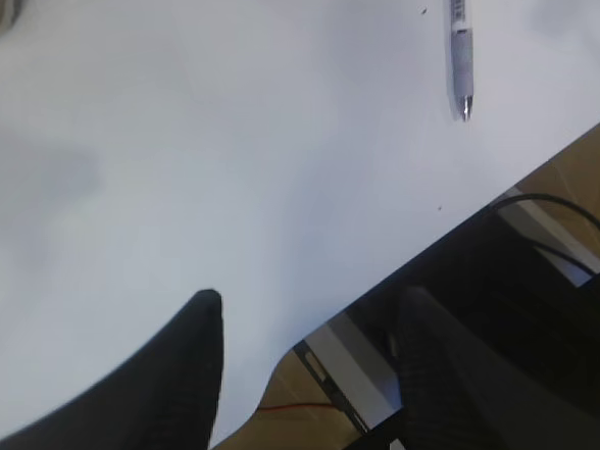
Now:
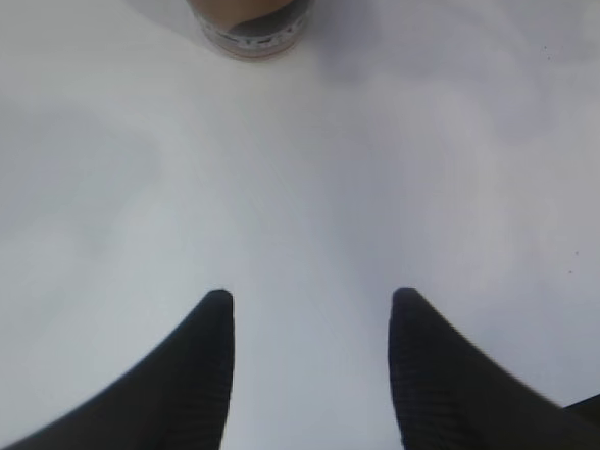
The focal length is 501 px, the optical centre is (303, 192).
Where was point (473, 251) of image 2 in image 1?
[271, 162]
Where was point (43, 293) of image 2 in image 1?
out of view
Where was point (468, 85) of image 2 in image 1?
[214, 3]
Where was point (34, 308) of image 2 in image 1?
out of view
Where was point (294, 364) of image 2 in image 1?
[136, 312]
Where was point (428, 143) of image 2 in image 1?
[193, 72]
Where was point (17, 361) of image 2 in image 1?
out of view
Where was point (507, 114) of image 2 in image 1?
[262, 23]
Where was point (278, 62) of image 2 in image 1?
[9, 30]
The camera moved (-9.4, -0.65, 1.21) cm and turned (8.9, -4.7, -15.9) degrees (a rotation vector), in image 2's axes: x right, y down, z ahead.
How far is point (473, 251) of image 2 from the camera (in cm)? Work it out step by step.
In image 1: (271, 162)
Lens distortion: small
With the camera's turn undone = (271, 162) rotated by (-8.9, 4.7, 15.9) degrees = (310, 237)
Parallax in x = 310 - 473 = -163 px
Pixels from centre = 310 - 303 = 7 px
Depth = (focal length * move right - pixels from centre * move ahead) / parallax = (501 * (-9.4) - 7 * 1.21) / (-163) = (-4709.4 - 8.47) / (-163) = -4717.87 / (-163) = 28.9 cm
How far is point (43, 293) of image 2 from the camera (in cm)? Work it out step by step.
In image 1: out of view, so can't triangulate
Estimated depth ≈ 27.8 cm
